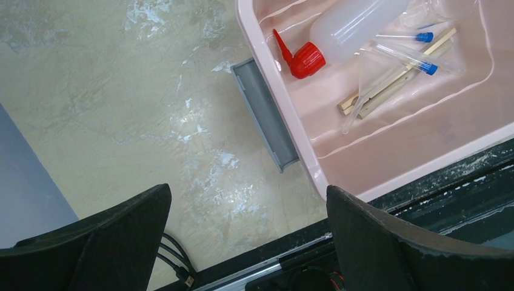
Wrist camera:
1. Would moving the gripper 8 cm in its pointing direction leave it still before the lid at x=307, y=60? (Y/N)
Y
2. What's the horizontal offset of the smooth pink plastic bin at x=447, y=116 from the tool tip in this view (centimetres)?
right 23 cm
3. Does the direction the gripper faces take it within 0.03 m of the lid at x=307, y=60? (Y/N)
N
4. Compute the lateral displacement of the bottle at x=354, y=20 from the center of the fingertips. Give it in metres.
right 0.11 m
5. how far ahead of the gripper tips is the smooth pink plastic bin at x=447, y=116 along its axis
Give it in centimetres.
15 cm
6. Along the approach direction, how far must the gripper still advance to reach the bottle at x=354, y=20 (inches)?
9 in
